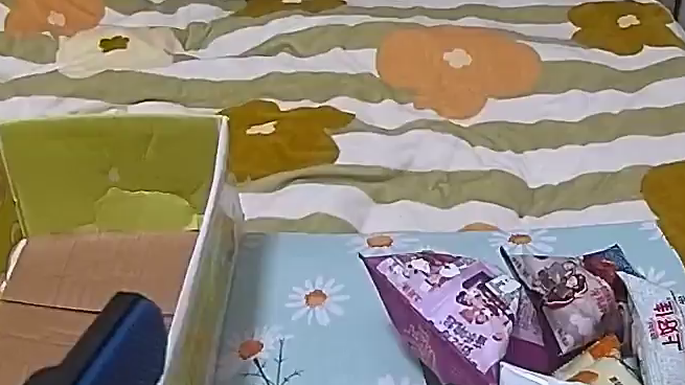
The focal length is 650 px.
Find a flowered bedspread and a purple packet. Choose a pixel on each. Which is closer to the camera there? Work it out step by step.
Flowered bedspread: pixel (381, 109), depth: about 102.7 cm
Purple packet: pixel (444, 302), depth: about 41.5 cm
Depths: 41.5 < 102.7
Closer to the camera: purple packet
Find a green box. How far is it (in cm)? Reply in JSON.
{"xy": [119, 171], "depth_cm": 55.5}
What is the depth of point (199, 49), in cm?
119.9
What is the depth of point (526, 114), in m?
1.027
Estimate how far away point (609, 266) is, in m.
0.458
